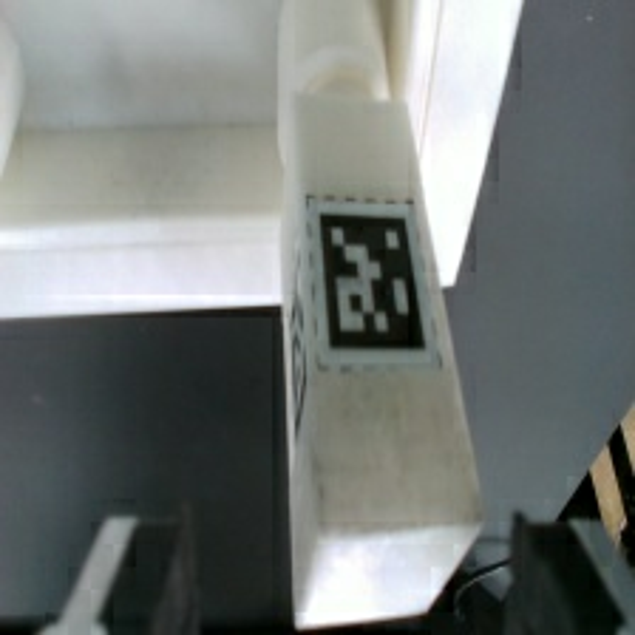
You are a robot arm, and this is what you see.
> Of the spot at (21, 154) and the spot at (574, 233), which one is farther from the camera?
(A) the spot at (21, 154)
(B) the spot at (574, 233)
(B) the spot at (574, 233)
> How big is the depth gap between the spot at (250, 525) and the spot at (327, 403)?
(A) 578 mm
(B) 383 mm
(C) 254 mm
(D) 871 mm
(C) 254 mm
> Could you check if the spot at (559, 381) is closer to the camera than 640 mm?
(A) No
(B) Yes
(B) Yes
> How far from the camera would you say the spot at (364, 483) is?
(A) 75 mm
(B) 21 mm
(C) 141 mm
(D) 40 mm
(A) 75 mm
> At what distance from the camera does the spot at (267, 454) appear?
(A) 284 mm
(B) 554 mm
(A) 284 mm
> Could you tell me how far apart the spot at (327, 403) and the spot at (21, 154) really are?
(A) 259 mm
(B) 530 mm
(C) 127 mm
(C) 127 mm
